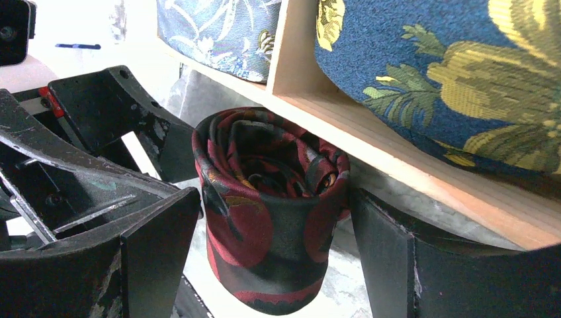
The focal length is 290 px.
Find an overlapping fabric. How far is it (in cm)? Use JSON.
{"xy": [273, 171], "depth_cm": 14.8}
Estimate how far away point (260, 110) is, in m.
0.164
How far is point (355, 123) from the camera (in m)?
0.105
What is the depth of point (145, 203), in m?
0.156
